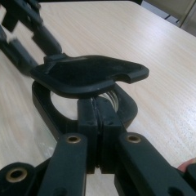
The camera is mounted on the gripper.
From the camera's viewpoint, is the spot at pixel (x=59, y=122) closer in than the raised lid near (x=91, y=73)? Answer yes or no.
Yes.
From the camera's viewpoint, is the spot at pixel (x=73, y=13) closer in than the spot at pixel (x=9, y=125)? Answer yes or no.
No.
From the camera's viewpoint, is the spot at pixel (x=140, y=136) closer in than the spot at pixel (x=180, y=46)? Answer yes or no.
Yes.
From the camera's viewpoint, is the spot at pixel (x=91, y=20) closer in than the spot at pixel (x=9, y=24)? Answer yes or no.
No.
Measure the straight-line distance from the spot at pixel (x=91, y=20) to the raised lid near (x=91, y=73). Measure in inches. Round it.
15
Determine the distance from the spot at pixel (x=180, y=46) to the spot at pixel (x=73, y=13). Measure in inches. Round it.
11
